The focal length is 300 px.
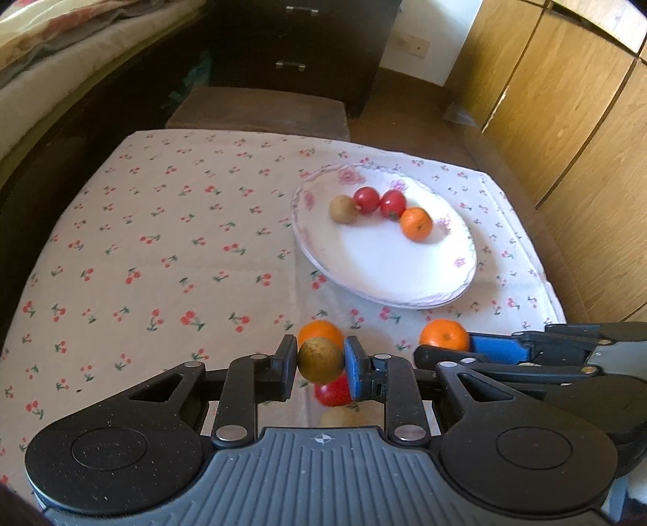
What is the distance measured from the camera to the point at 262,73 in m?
0.80

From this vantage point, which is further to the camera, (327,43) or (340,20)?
(327,43)

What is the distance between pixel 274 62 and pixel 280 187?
0.73m

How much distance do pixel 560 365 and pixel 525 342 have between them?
0.03m

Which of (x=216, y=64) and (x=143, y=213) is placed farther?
(x=216, y=64)

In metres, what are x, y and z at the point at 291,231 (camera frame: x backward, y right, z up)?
(-0.290, -0.030, 0.041)

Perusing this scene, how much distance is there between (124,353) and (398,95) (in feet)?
4.77

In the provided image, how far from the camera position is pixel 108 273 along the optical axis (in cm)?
21.4

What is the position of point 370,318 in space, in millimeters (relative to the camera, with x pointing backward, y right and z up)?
(-250, 40, -37)

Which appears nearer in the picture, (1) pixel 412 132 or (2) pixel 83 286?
(2) pixel 83 286

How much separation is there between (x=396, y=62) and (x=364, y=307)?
1.34 metres

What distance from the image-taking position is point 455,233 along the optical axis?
0.992 feet

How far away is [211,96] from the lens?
428 millimetres

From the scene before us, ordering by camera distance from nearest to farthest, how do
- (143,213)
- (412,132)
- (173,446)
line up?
(173,446), (143,213), (412,132)

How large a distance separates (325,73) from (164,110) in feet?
1.76

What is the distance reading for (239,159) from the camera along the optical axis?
1.134 ft

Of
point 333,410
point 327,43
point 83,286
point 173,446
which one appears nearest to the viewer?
point 173,446

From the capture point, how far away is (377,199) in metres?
0.30

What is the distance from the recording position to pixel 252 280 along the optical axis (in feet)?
0.81

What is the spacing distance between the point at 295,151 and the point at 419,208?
180 millimetres

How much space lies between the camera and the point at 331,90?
0.88 metres

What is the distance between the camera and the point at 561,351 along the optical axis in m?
0.13

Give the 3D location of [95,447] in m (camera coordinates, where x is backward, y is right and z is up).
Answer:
(-0.044, -0.050, -0.038)
